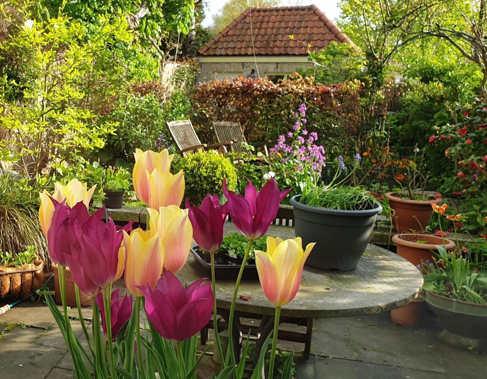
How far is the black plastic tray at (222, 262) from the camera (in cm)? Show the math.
Edge pixels: (193, 259), (258, 275)
Physical span ≈ 25.1 cm
Span in the image = √((258 − 193)² + (275 − 259)²) = 67 px
Focal length ≈ 530 px
Depth = focal length × physical span ÷ span in the image = 530 × 25.1 ÷ 67 = 198.6 cm
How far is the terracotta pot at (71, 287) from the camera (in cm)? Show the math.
Edge pixels: (67, 267), (67, 305)
Physical span ≈ 27.5 cm
Span in the image = 305 − 267 = 38 px
Depth = focal length × physical span ÷ span in the image = 530 × 27.5 ÷ 38 = 383.6 cm
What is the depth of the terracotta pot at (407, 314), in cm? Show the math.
Edge pixels: (390, 312), (425, 312)
Physical span ≈ 24.4 cm
Span in the image = 425 − 390 = 35 px
Depth = focal length × physical span ÷ span in the image = 530 × 24.4 ÷ 35 = 369.5 cm
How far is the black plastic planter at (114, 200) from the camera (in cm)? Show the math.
Edge pixels: (104, 199), (123, 199)
Physical span ≈ 16.2 cm
Span in the image = 123 − 104 = 19 px
Depth = focal length × physical span ÷ span in the image = 530 × 16.2 ÷ 19 = 451.9 cm
